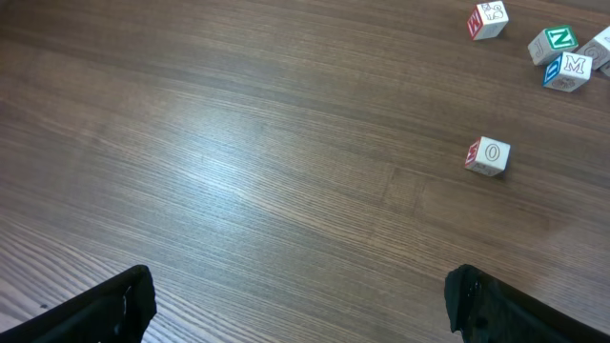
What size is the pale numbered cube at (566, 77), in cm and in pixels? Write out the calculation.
Physical size ≈ 4.3 cm
Edges: (564, 91), (571, 53)
Size in pixels = √((571 - 564)² + (91 - 53)²) = 39 px
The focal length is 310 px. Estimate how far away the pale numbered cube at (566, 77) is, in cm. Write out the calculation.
Distance from the camera = focal length × physical size / size in pixels = 310 × 4.3 / 39 = 34.2 cm
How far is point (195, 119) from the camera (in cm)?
39.7
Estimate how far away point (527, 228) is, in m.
0.337
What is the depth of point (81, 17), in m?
0.457
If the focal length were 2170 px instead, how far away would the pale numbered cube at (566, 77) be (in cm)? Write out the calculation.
Distance from the camera = focal length × physical size / size in pixels = 2170 × 4.3 / 39 = 239.3 cm
